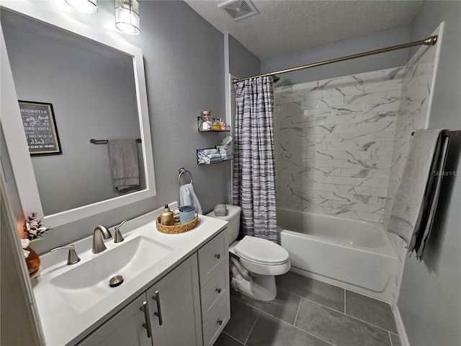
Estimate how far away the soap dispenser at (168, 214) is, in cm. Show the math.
Edge pixels: (166, 204), (167, 225)
Actual size ~ 14.2 cm
Apparent size = sqrt((167 - 166)**2 + (225 - 204)**2) = 21 px
Focal length ~ 190 px
Distance = focal length * actual size / apparent size = 190 * 14.2 / 21 = 128.5 cm
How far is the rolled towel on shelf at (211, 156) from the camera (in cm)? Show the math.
Edge pixels: (197, 157), (221, 157)
Actual size ~ 21.3 cm
Apparent size = 221 - 197 = 24 px
Distance = focal length * actual size / apparent size = 190 * 21.3 / 24 = 168.6 cm
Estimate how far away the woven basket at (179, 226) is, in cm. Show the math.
Edge pixels: (155, 225), (197, 223)
Actual size ~ 27.0 cm
Apparent size = sqrt((197 - 155)**2 + (225 - 223)**2) = 42 px
Distance = focal length * actual size / apparent size = 190 * 27.0 / 42 = 122.1 cm
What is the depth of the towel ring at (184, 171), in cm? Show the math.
Edge pixels: (181, 167), (181, 185)
Actual size ~ 15.1 cm
Apparent size = 185 - 167 = 18 px
Distance = focal length * actual size / apparent size = 190 * 15.1 / 18 = 159.4 cm
